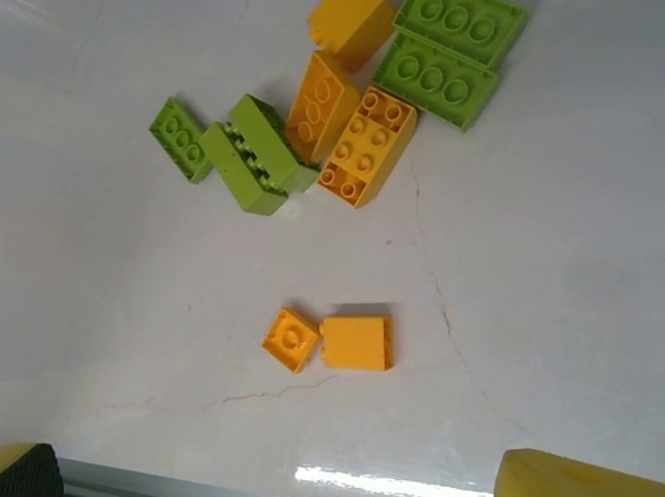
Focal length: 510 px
Question: Estimate the width of the lime green lego @ (246, 179): is it above 1 cm?
Answer: yep

Question: From the camera's view, does the green brick @ (174, 127) sit to the right or to the left of the orange lego @ (372, 143)?
Answer: left

Question: State whether the lime green lego @ (246, 179) lies to the right or left of the orange lego @ (372, 143) as seen in the image.
Answer: left

Question: Does the orange lego @ (372, 143) measure more than 2 cm in width?
Answer: yep

